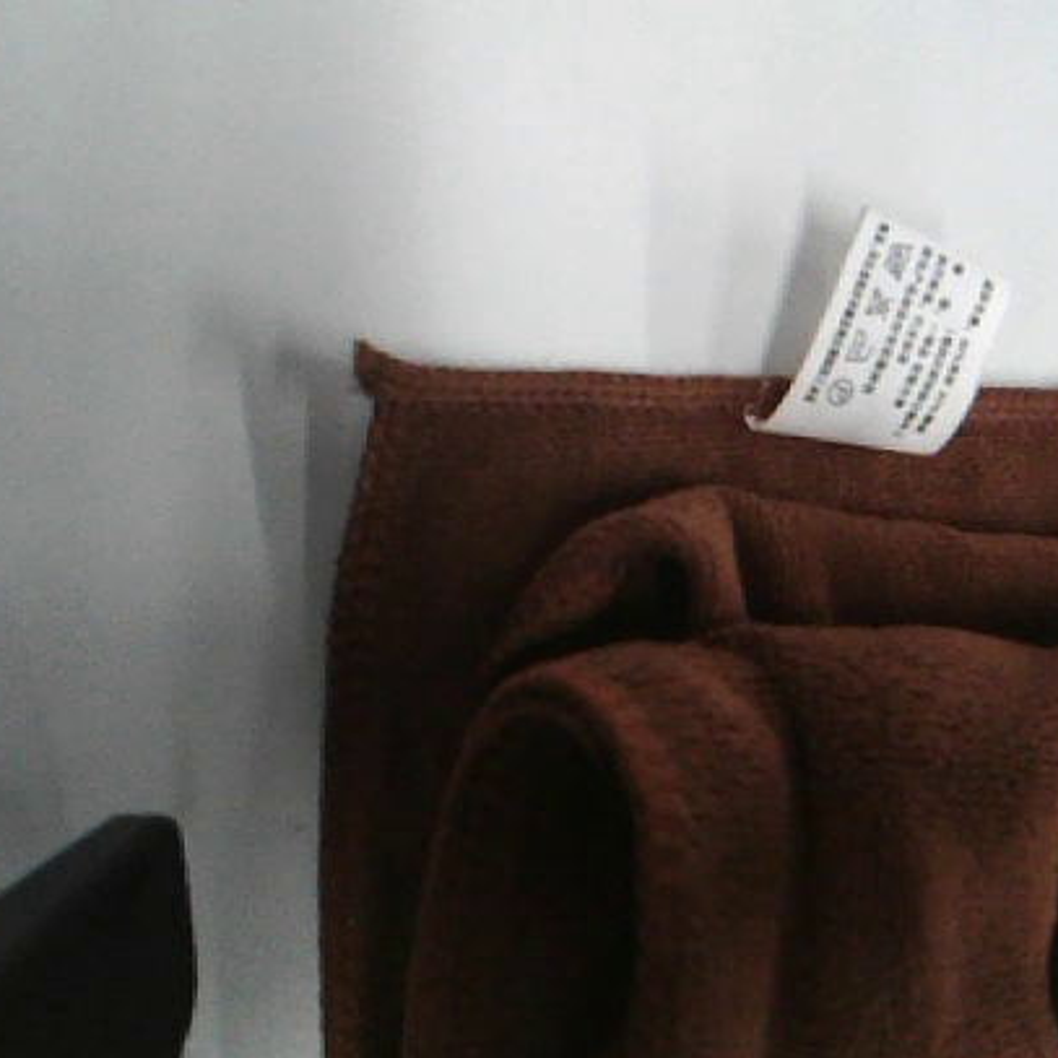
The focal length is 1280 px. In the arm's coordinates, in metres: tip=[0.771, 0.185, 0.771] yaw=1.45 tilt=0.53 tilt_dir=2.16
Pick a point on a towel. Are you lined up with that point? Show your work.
Towel: pixel (892, 830)
Where the gripper would land: (623, 904)
Error right in the image ~ 0.026 m
Error up in the image ~ 0.006 m
Image right, in the arm's axes = (cos(yaw), sin(yaw)) = (cos(1.45), sin(1.45)) = (0.121, 0.993)
Image up, in the arm's axes = (-sin(yaw), cos(yaw)) = (-0.993, 0.121)
Move = error right * image right + error up * image up = 0.026 * (0.121, 0.993) + 0.006 * (-0.993, 0.121) = (-0.003, 0.027) m
Target = tip + move = (0.771, 0.185) + (-0.003, 0.027) = (0.768, 0.212) m
Distance to move = sqrt((-0.003)**2 + 0.027**2) = 0.027 m
Lined up (within 0.02 m)? 0.027 >= 0.02, so no
